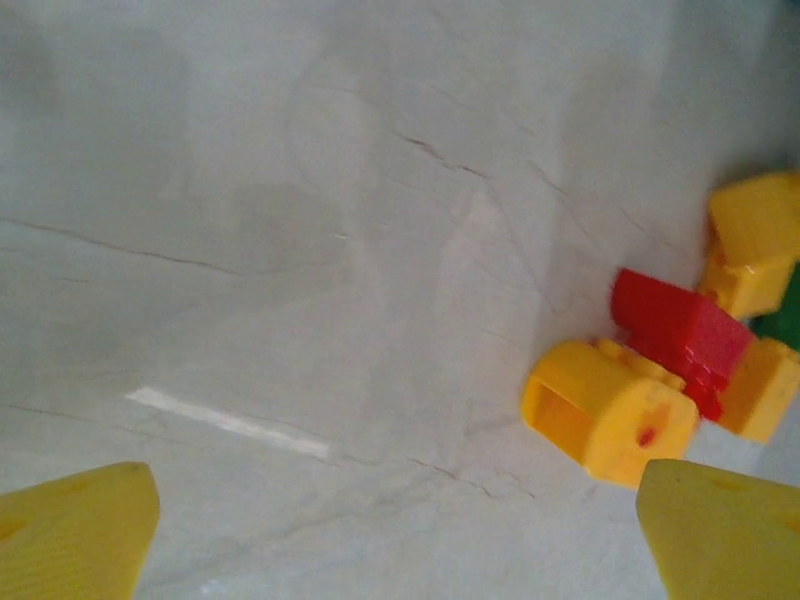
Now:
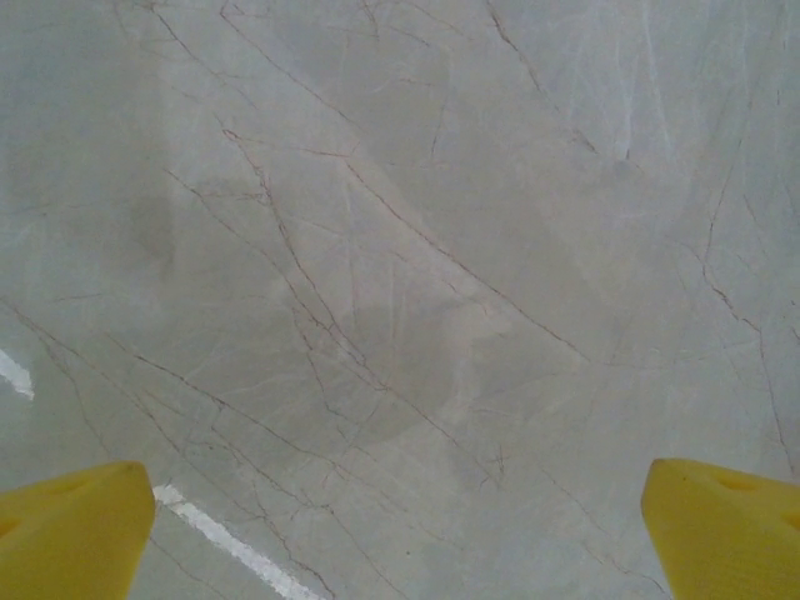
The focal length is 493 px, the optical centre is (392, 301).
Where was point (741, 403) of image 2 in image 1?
[479, 263]
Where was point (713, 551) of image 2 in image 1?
on the gripper
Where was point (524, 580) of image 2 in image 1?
[247, 511]
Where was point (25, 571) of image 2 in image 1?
on the gripper
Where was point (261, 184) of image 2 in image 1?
out of view
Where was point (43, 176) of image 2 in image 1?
out of view
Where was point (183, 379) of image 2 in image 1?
out of view
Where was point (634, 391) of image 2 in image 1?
[323, 292]
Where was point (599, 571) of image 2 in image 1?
[340, 474]
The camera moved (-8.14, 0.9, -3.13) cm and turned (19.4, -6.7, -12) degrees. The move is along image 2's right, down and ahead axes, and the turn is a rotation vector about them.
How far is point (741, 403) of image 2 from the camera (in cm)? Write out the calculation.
In image 1: (479, 263)
Lens distortion: small
Corrected for the turn = (479, 263) rotated by (-19.4, 6.7, 12) degrees = (533, 460)
Parallax in x = 533 − 741 = -208 px
Pixels from centre = 533 − 392 = 141 px
Depth = (focal length × move right − pixels from centre × move ahead) / parallax = (493 × (-8.14) − 141 × (-3.13)) / (-208) = (-4013.02 − (-441.33)) / (-208) = -3571.69 / (-208) = 17.2 cm
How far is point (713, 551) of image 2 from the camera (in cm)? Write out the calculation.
In image 1: it moves with the camera, so can't triangulate
Estimated depth ≈ 7.5 cm
